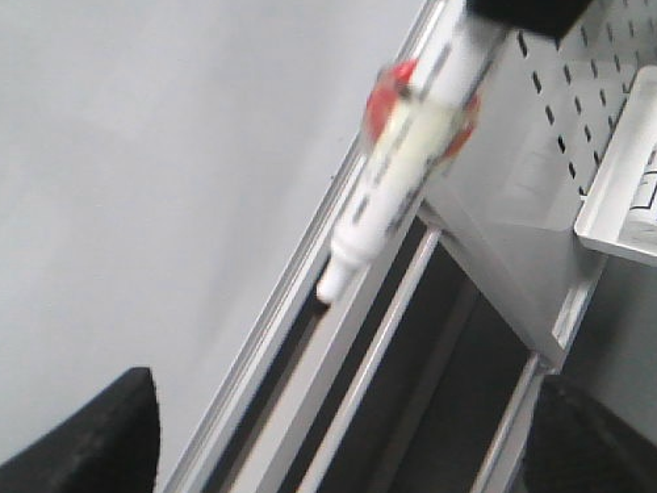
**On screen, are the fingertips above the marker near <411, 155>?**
No.

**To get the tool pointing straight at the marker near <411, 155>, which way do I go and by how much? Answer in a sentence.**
The sideways and vertical offset from the gripper's axis to the marker near <411, 155> is 1.6 cm right and 3.7 cm up.

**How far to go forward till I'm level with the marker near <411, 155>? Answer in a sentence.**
In the pointing direction, the distance still to close between the jaws and the marker near <411, 155> is 4.6 cm.

